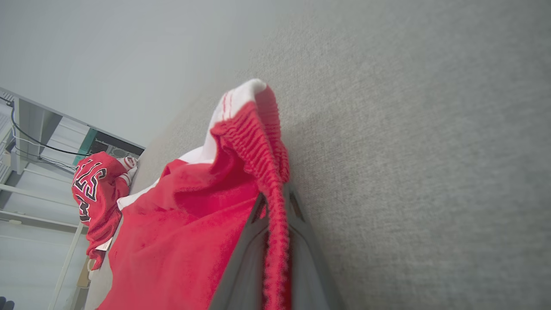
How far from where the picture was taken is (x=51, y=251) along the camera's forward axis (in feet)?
5.675

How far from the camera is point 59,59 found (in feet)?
2.069

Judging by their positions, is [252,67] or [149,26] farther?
[149,26]

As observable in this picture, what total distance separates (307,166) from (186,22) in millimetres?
635

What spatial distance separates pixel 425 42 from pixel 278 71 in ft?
0.361

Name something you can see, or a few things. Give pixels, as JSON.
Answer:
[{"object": "waistband", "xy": [276, 181]}]

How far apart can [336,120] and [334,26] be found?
0.276ft

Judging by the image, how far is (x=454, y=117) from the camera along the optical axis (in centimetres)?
7.8

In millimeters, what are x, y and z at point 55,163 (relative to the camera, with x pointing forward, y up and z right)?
(1310, 59, -1408)

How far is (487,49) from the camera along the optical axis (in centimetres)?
7.8

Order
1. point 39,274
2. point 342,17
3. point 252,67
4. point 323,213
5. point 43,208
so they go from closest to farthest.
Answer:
1. point 323,213
2. point 342,17
3. point 252,67
4. point 39,274
5. point 43,208

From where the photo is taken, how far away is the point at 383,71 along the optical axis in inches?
4.20

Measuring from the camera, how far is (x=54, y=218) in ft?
5.932

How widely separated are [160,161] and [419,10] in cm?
35.2

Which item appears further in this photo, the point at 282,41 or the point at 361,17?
the point at 282,41

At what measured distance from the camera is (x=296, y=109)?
0.141 m

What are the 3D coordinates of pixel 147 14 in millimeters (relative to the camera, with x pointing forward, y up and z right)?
(530, 408, -331)

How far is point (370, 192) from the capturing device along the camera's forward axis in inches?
3.54
